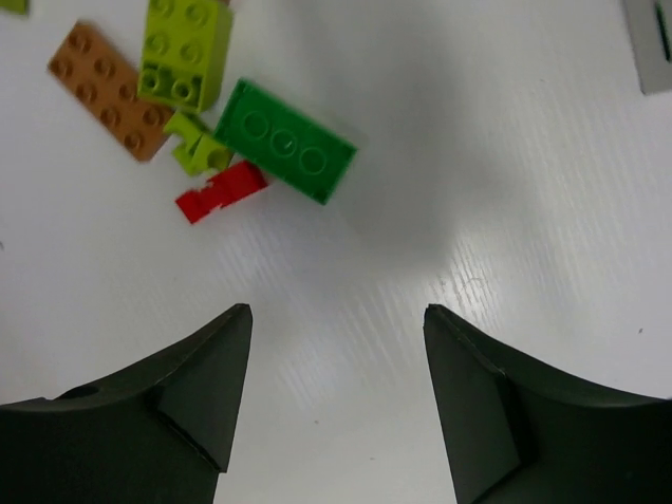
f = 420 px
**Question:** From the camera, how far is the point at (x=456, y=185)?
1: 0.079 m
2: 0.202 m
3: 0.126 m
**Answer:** 2

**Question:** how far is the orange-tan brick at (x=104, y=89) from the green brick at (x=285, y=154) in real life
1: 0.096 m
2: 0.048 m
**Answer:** 1

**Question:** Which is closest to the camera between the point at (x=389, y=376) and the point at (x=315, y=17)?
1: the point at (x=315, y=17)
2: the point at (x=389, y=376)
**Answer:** 1

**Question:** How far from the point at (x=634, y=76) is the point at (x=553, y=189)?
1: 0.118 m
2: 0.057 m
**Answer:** 2

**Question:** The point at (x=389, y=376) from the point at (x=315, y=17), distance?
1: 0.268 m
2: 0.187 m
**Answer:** 2

